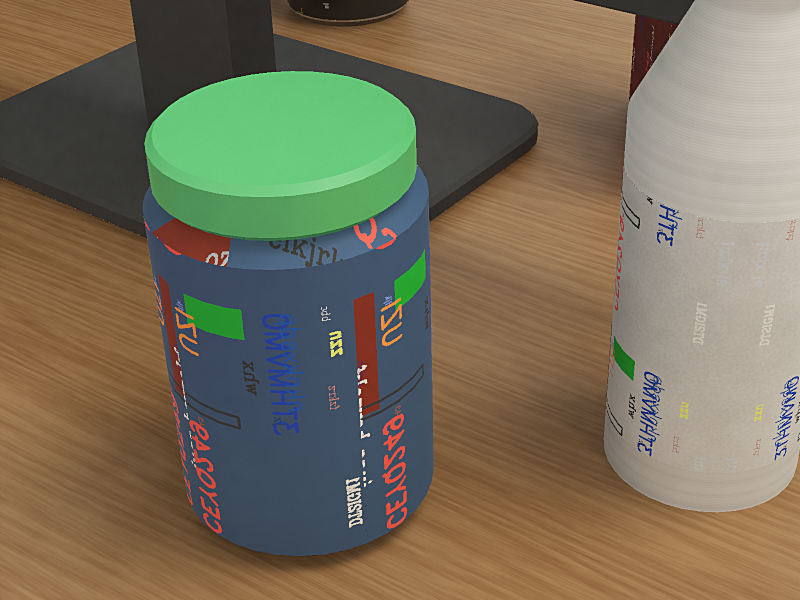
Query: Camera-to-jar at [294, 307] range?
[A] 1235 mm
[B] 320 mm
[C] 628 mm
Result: B
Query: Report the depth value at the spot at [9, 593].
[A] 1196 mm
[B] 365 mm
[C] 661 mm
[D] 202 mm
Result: B
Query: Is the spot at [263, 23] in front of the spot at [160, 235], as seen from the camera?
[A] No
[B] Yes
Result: A
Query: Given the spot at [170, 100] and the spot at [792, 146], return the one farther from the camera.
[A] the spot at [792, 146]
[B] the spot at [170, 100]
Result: B
